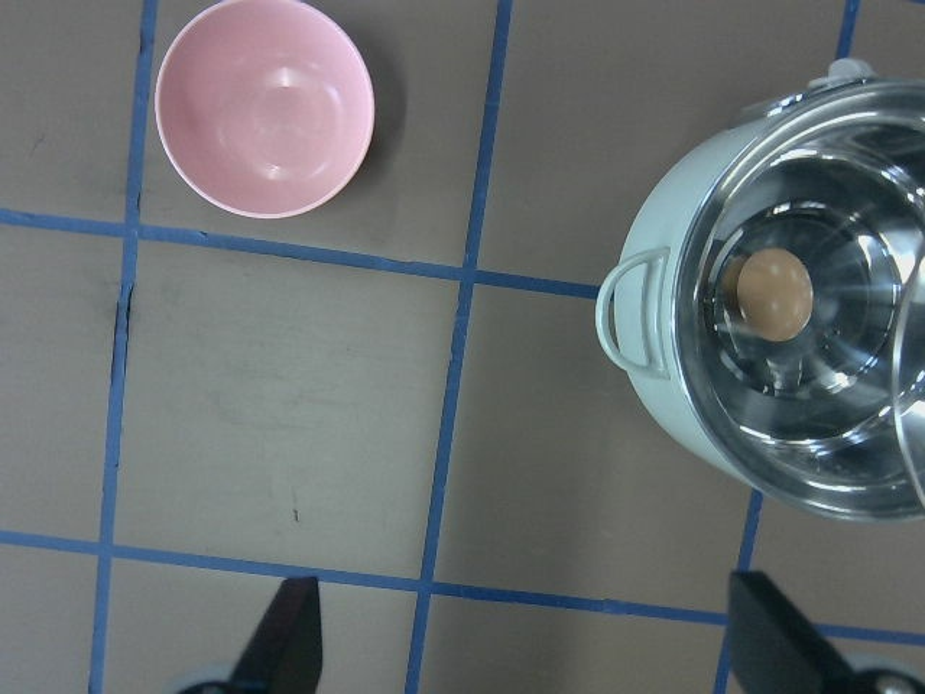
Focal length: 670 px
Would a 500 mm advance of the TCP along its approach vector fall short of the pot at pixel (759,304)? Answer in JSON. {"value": false}
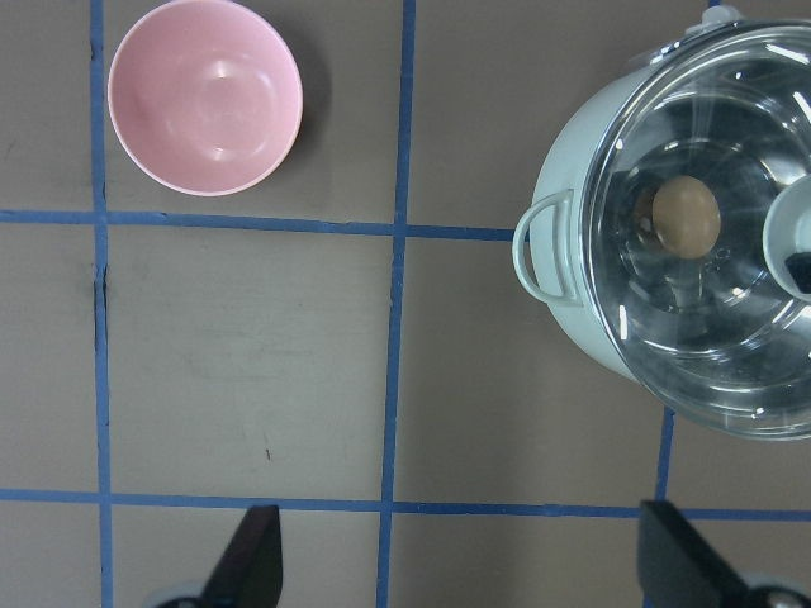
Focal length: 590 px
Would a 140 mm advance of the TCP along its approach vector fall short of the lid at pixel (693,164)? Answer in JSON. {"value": true}
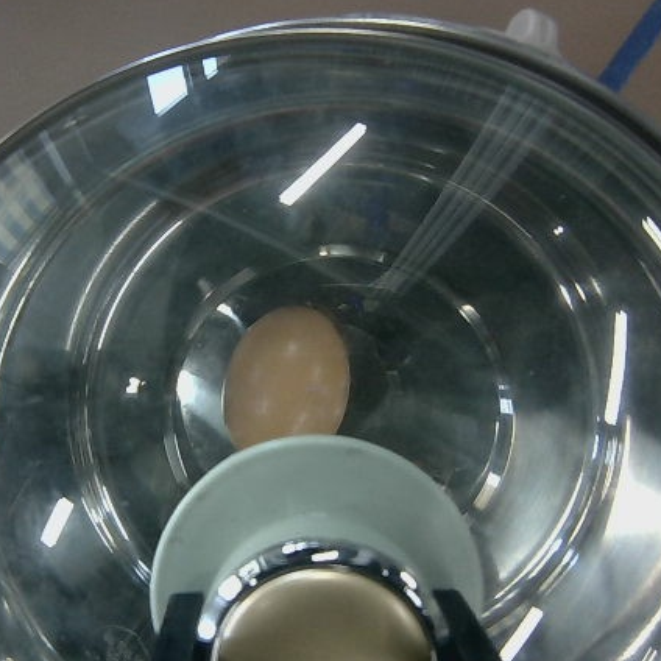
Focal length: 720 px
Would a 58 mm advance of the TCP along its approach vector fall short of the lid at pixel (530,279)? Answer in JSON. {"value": true}
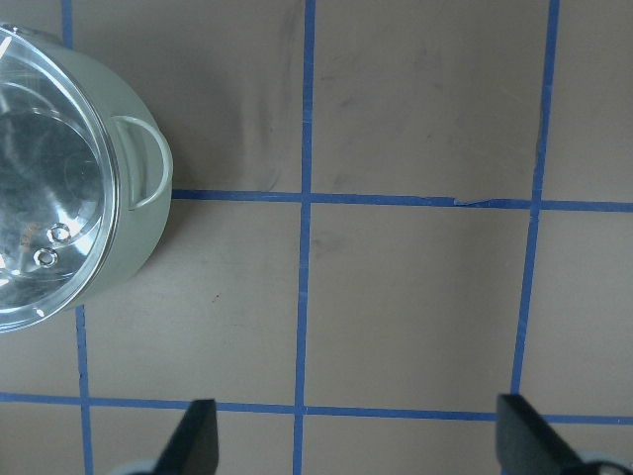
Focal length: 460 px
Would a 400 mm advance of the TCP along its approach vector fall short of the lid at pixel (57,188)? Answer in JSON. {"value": false}
